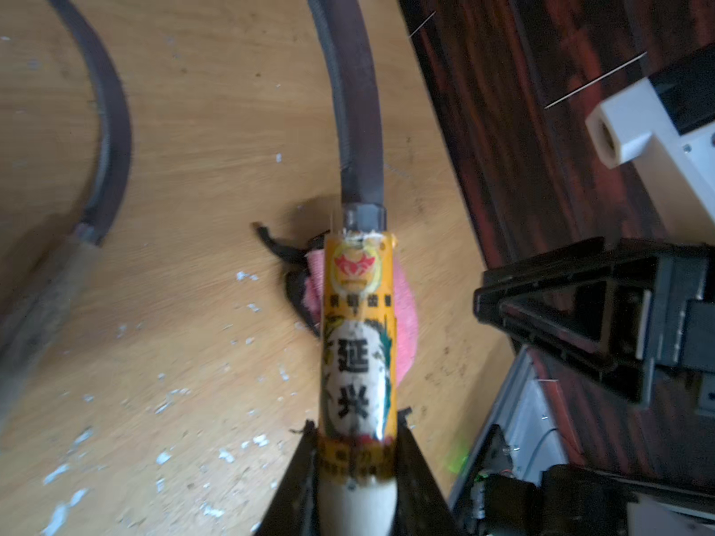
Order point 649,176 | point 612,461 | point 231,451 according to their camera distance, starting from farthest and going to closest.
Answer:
point 612,461, point 231,451, point 649,176

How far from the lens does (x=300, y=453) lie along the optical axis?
79 mm

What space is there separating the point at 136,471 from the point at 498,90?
62.0 cm

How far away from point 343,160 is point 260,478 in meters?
0.225

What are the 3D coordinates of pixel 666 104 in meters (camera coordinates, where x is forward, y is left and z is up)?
(0.151, -0.151, 0.075)

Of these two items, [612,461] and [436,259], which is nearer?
[436,259]

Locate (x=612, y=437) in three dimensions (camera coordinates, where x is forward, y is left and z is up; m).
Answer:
(0.567, -0.477, -0.299)

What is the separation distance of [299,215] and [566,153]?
441 millimetres

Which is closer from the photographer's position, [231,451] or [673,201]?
[673,201]

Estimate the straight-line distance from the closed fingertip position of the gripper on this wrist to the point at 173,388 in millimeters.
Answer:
148

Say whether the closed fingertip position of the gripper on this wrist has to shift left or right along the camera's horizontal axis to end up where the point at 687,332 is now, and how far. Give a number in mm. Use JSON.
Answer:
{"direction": "right", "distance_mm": 139}

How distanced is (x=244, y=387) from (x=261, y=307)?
5.6 cm

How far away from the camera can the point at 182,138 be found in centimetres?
22.1

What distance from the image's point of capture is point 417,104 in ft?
1.614

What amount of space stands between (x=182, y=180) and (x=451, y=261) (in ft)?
1.233

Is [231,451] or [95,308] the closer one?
[95,308]

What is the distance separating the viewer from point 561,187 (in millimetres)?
491

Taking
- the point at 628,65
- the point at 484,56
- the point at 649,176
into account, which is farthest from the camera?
the point at 484,56

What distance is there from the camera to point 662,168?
0.153 meters

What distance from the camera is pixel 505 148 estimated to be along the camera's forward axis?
520 mm

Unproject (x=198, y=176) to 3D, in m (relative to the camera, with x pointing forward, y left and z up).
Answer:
(0.223, 0.119, 0.064)

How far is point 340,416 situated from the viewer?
7.3 cm

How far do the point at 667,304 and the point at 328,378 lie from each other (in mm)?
150

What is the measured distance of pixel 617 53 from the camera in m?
0.411

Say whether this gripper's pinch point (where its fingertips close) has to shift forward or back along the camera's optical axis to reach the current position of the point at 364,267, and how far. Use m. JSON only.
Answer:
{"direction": "back", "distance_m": 0.022}

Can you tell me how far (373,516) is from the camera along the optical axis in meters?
0.072

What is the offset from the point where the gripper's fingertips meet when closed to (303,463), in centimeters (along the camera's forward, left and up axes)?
(-2.0, 1.2, 0.5)
